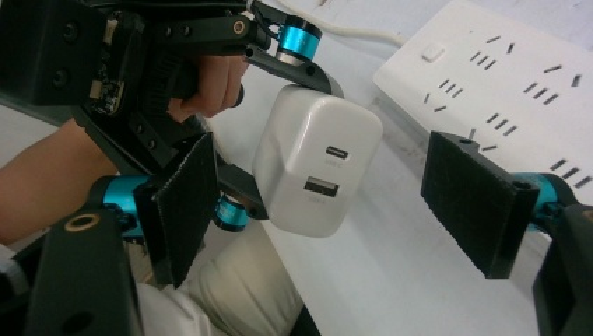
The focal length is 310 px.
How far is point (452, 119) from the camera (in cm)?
19.4
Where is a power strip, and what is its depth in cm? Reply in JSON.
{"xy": [488, 80], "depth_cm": 18.9}
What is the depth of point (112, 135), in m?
0.147
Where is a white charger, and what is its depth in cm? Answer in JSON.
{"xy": [322, 135], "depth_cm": 9.8}
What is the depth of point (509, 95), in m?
0.178
